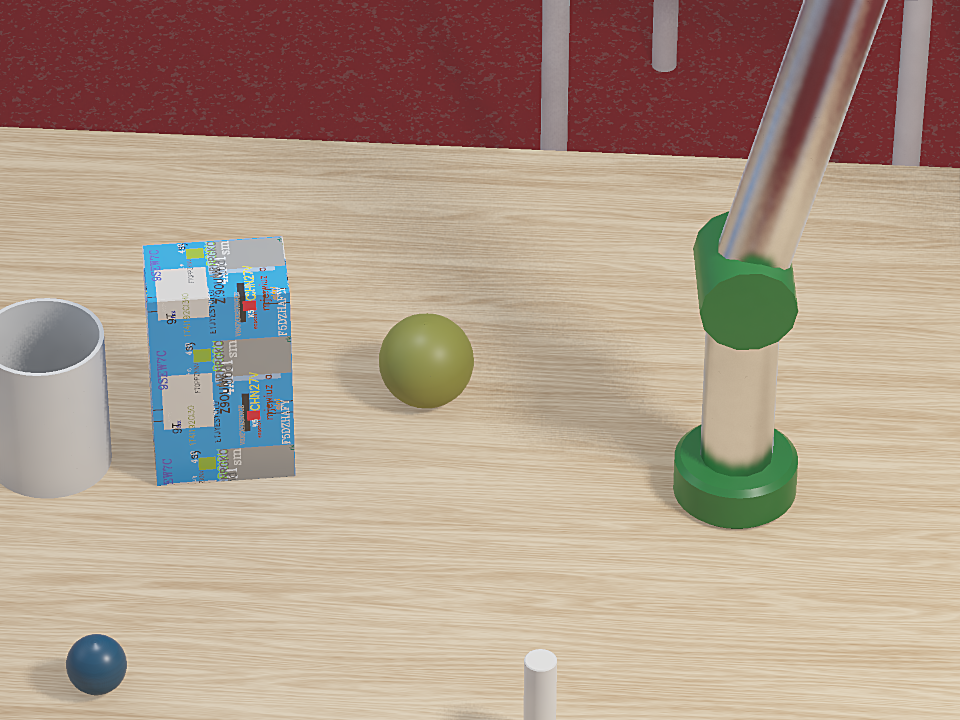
Question: Range to the box at (219, 360), in m? Leave out the unit.
Answer: 3.0

Question: From the camera, how far is the ball at (96, 664), in m? Leave out the unit.
Answer: 2.9

Question: What's the depth to the point at (240, 249), in m? Leave out the unit.
Answer: 3.0

Question: What distance separates the point at (807, 449) from the camera, in m? Leave out the unit.
Answer: 3.1

